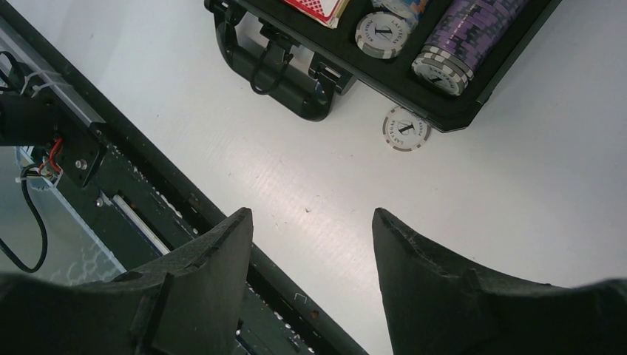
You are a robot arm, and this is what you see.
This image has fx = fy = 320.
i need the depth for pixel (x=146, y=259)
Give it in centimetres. 39.1
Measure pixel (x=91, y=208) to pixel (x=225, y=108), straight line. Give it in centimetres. 24.6
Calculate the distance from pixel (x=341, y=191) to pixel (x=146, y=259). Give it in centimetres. 26.6
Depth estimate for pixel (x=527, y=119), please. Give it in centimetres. 24.5
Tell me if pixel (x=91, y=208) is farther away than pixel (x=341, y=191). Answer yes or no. Yes
